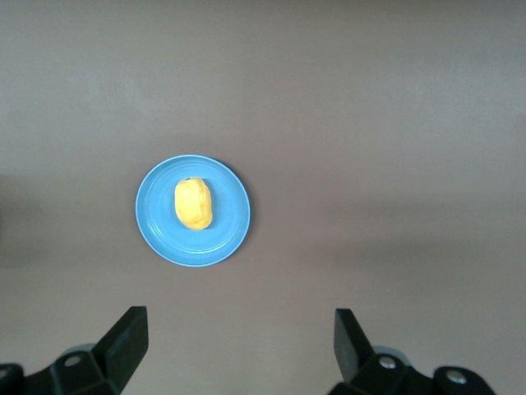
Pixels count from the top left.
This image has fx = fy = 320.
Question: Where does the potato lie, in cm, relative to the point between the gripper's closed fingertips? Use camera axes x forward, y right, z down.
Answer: (34.9, -10.6, -6.2)

